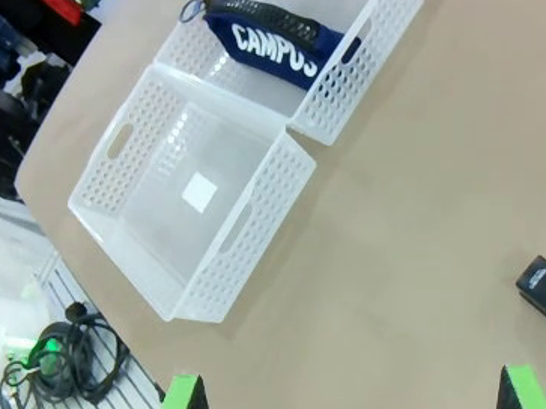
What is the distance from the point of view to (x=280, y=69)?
2.021 feet

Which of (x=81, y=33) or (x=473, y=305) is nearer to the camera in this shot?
(x=473, y=305)

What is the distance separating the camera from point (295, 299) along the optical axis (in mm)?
505

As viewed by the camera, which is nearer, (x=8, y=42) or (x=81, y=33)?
(x=8, y=42)

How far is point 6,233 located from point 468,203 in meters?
2.06

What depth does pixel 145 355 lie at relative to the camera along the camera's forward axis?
60.8 centimetres

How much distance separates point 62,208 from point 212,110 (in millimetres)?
344

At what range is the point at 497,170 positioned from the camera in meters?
0.43

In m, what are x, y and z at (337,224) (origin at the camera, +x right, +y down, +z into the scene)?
(0.060, 0.019, 0.508)

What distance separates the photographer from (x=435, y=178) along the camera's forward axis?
0.46 metres

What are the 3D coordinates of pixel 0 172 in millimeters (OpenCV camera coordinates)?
(-1368, -170, 2506)

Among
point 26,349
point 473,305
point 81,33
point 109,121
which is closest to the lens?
point 473,305

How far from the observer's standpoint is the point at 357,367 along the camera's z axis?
1.447ft

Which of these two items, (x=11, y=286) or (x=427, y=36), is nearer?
(x=427, y=36)

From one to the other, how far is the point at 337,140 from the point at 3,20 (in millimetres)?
1684

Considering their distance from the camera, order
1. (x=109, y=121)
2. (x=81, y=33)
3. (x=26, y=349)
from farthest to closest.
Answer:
(x=81, y=33) > (x=26, y=349) > (x=109, y=121)

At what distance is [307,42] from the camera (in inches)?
20.22

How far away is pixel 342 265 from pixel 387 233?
2.02 inches

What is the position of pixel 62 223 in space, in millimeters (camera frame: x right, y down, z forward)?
(-340, 27, 835)

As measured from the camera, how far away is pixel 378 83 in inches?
21.25

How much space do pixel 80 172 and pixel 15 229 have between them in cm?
151.8

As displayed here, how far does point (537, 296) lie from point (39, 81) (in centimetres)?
306.9

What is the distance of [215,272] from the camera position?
51.0 cm
